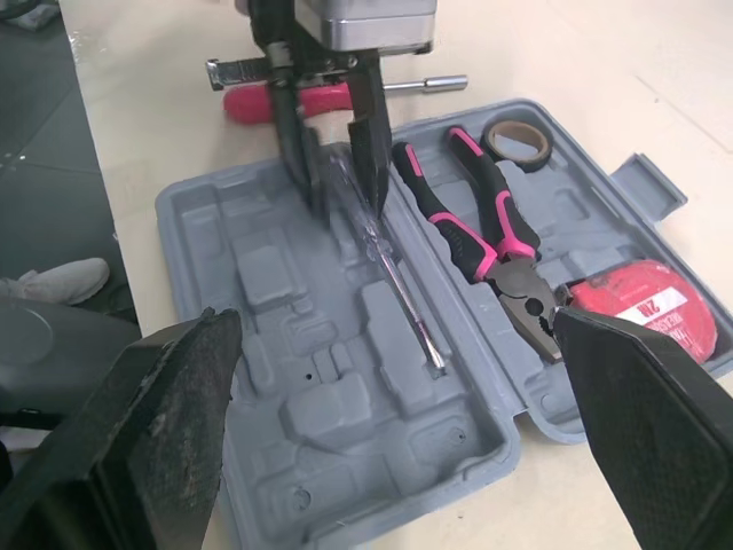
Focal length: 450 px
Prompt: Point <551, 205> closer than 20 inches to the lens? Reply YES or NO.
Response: YES

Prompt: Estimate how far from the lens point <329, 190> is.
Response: about 9.9 inches

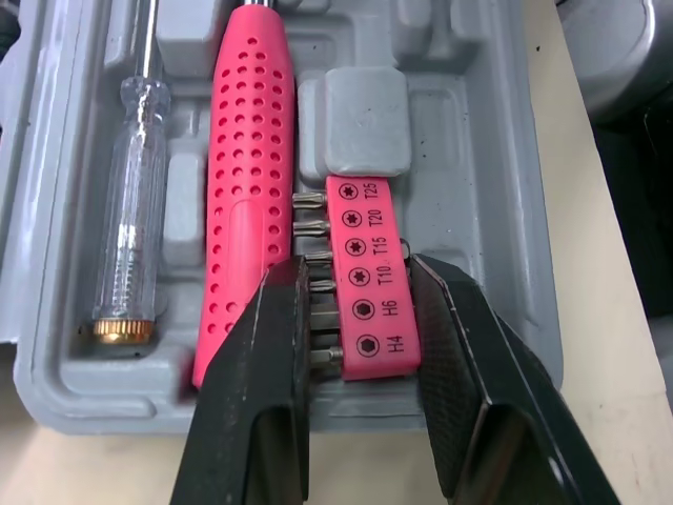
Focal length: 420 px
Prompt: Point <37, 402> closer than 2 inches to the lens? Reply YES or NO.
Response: NO

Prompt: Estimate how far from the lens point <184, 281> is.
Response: about 4.0 inches

